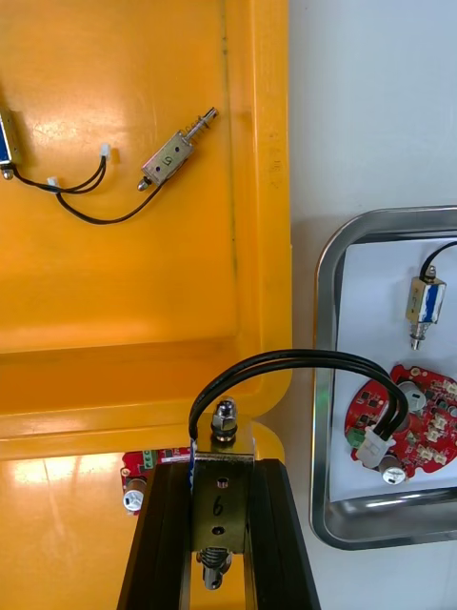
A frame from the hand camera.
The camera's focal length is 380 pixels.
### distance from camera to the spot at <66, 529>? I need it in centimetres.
30.1

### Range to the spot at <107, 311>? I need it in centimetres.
24.9

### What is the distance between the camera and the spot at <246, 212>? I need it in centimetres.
19.7

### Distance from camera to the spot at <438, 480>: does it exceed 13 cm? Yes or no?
yes

